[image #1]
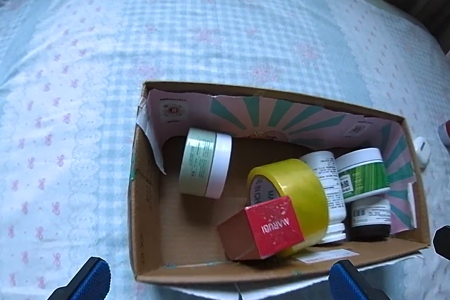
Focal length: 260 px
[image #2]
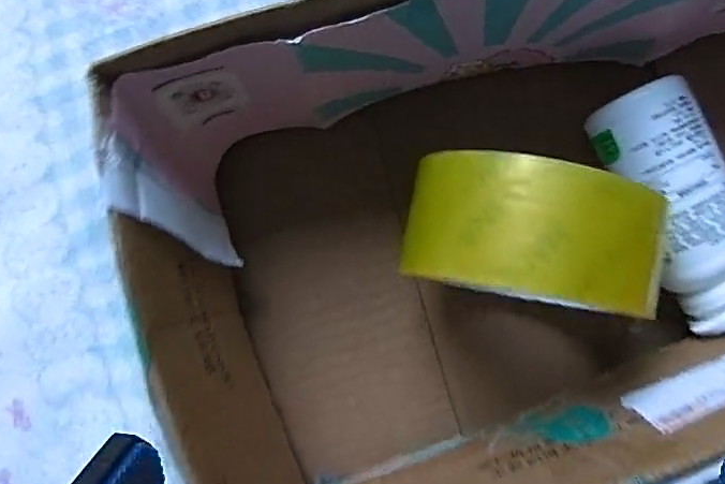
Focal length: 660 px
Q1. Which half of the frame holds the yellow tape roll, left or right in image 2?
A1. Right

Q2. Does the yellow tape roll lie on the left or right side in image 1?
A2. Right

